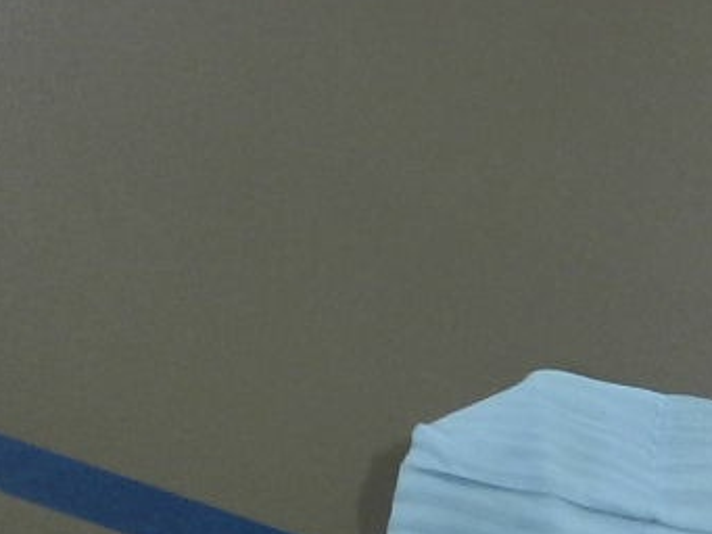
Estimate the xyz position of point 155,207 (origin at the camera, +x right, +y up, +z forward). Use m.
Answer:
(-0.042, 0.012, 0.206)

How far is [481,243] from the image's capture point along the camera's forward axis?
0.21 metres

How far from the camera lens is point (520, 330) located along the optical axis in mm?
199

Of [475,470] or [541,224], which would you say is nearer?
[475,470]

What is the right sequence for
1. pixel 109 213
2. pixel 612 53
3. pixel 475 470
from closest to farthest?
pixel 475 470, pixel 109 213, pixel 612 53

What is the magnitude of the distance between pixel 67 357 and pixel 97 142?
5.0cm

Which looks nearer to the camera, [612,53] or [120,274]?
[120,274]

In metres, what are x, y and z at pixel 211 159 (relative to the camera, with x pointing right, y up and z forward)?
(-0.031, 0.023, 0.213)

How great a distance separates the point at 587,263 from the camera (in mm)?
206

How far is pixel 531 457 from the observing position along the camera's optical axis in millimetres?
182

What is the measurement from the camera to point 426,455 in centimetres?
18.1

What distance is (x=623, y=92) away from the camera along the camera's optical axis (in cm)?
22.8

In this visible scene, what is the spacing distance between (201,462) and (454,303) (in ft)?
0.20

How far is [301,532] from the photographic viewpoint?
17.7 cm

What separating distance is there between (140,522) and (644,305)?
110mm

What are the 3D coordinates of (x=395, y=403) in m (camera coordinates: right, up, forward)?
(0.008, -0.027, 0.190)

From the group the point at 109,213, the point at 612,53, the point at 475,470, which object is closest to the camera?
the point at 475,470

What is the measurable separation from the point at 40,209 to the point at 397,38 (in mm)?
90

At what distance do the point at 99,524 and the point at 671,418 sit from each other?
11.1cm

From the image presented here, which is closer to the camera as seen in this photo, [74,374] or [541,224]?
[74,374]

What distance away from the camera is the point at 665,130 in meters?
0.22

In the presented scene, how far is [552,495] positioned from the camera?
7.05 inches

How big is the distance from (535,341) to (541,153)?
4.6 cm
